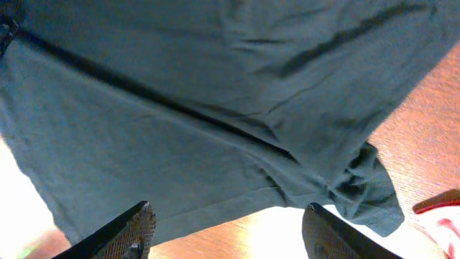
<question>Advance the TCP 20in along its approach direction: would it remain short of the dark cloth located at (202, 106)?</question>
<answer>No</answer>
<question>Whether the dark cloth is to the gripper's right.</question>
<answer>No</answer>
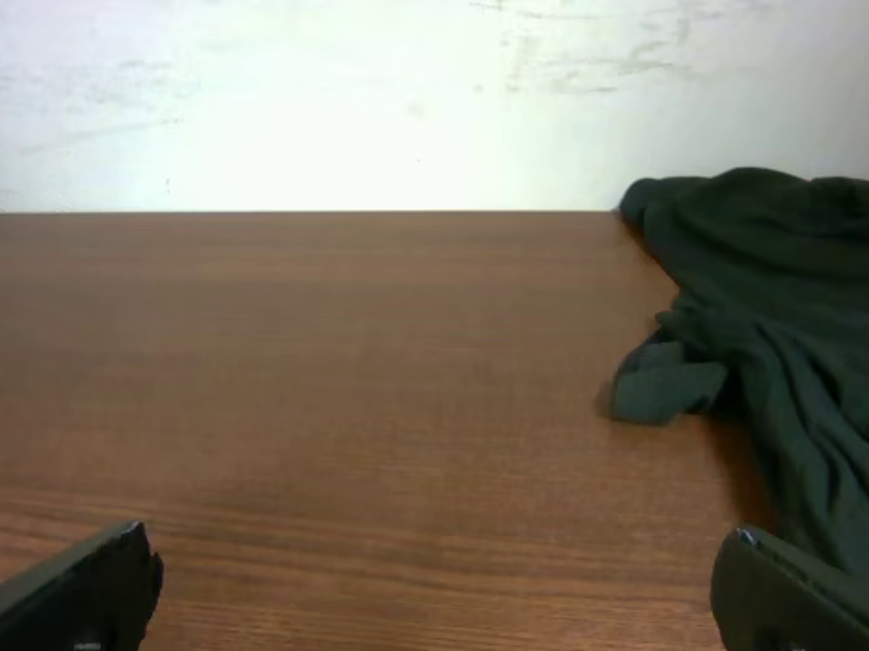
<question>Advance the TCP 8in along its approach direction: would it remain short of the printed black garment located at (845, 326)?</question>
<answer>Yes</answer>
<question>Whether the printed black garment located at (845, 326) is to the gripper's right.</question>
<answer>Yes</answer>
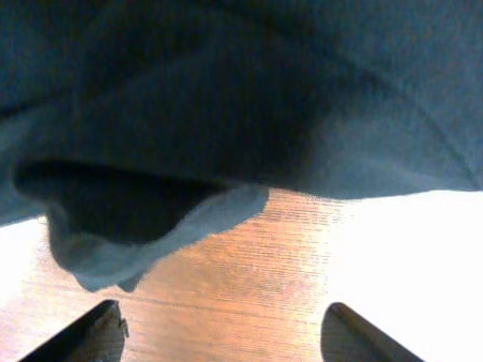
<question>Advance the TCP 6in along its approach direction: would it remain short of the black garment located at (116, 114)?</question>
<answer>No</answer>
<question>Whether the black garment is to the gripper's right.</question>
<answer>No</answer>
